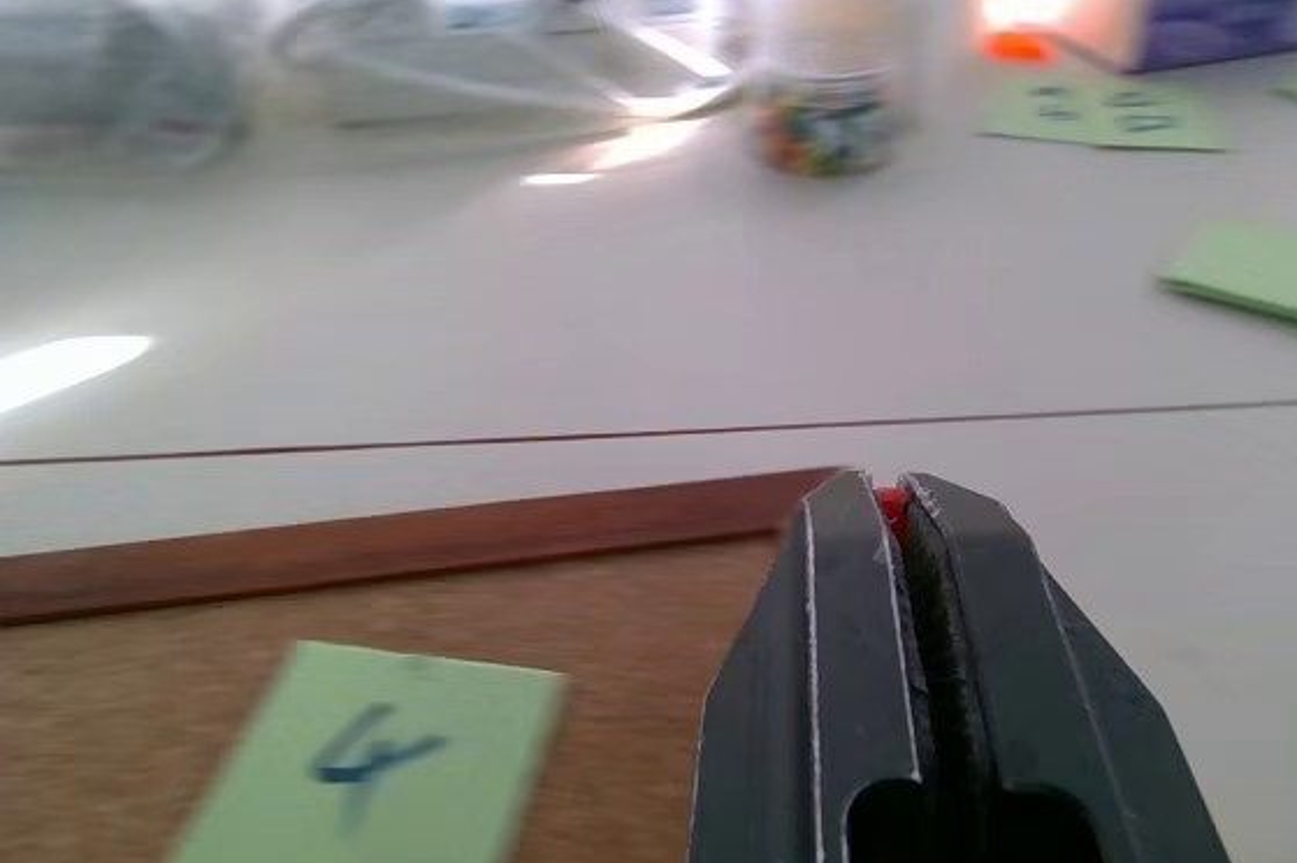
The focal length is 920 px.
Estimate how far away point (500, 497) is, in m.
0.223
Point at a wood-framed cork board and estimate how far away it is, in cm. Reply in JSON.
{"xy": [142, 650], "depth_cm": 17.3}
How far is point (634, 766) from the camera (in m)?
0.153
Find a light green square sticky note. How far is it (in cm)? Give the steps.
Position in the image: (1142, 112)
Endpoints: (1098, 115), (1207, 115)
Size in the image = 1207 - 1098 = 109 px
Actual size ~ 5.0 cm
Distance from the camera = focal length * actual size / size in the image = 920 * 5.0 / 109 = 42.2 cm
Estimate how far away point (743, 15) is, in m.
0.398
